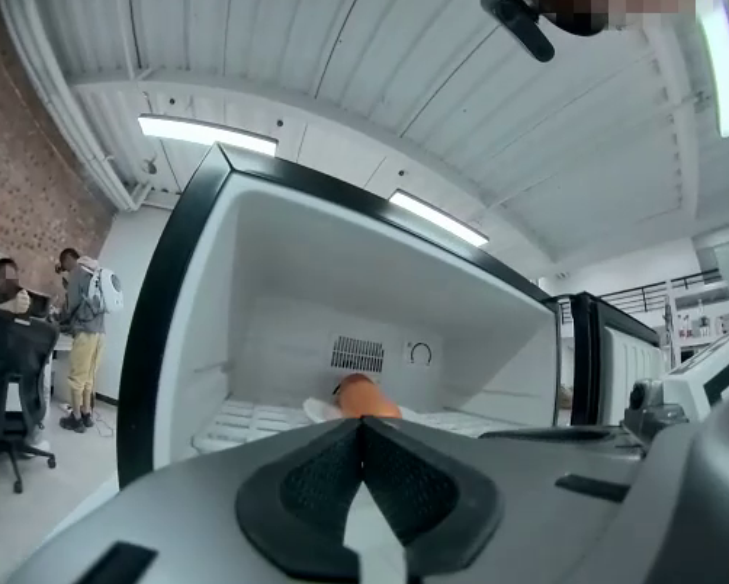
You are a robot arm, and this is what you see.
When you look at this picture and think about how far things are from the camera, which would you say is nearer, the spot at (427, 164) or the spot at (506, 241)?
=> The spot at (427, 164) is closer to the camera.
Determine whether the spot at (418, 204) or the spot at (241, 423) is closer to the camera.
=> Should be the spot at (241, 423).
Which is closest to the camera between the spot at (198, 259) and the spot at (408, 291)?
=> It's the spot at (198, 259).
